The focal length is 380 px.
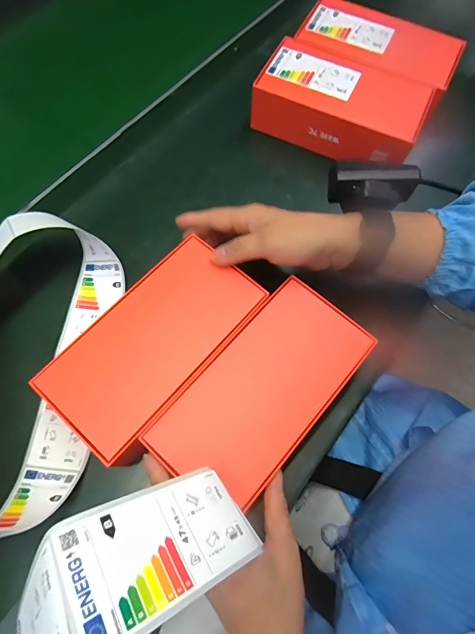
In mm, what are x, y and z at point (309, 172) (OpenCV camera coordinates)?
(83, -167, 437)

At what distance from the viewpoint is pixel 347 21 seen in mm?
446

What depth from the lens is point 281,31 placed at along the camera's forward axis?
1.700ft

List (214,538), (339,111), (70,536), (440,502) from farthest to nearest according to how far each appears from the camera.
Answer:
(339,111)
(440,502)
(214,538)
(70,536)

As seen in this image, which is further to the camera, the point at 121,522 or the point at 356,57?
the point at 356,57

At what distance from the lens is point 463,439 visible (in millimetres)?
246

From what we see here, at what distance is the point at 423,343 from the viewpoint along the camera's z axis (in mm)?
1111

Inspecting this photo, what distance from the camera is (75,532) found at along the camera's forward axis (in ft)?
0.54

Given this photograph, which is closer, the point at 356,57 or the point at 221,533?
the point at 221,533

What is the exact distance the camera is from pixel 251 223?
1.021 feet

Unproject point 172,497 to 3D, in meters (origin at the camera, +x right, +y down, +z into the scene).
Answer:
(-0.035, 0.096, 0.201)

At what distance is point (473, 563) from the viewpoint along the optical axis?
0.21 metres

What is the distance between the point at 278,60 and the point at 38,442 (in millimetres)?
459

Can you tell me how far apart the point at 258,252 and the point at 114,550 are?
21.6cm

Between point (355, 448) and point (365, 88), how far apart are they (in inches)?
15.43

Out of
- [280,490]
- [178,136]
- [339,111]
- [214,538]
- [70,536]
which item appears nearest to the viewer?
[70,536]

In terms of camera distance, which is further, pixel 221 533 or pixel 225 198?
pixel 225 198

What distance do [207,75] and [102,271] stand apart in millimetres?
292

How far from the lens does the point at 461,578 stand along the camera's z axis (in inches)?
8.25

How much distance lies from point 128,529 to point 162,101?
46.6 cm

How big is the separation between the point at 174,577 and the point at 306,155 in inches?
16.85

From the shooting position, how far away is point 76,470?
31.1cm

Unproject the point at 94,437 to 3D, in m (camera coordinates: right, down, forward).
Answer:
(-0.105, 0.088, 0.277)
